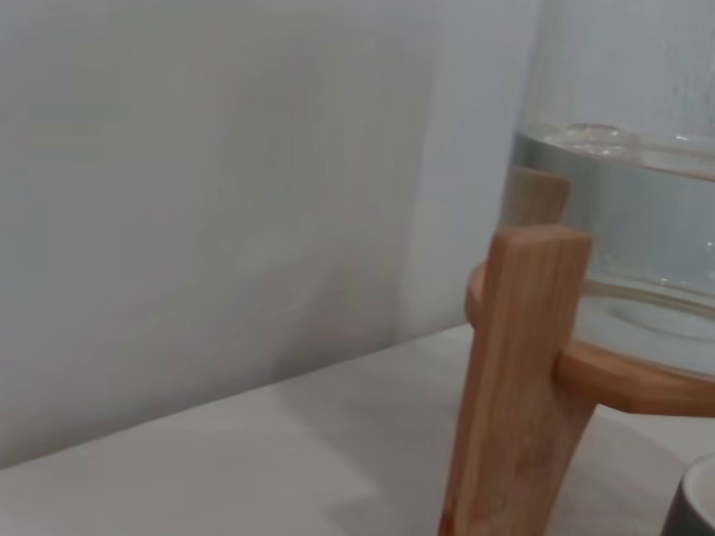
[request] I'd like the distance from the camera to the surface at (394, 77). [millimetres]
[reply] 432
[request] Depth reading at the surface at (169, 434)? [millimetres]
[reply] 358
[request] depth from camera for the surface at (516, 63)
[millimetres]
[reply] 513
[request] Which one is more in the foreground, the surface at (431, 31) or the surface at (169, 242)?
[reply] surface at (169, 242)
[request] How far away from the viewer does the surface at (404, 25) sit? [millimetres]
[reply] 424
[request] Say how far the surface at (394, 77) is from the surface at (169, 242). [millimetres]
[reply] 165
